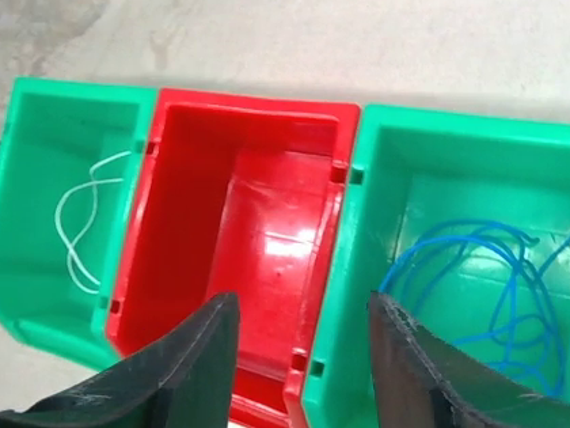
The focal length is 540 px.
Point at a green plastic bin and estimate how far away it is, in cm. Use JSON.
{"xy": [64, 127], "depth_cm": 36.4}
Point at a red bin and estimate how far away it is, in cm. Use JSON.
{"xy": [242, 184], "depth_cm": 35.6}
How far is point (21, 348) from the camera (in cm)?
42.4
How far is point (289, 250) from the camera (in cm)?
33.9
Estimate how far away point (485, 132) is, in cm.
22.5
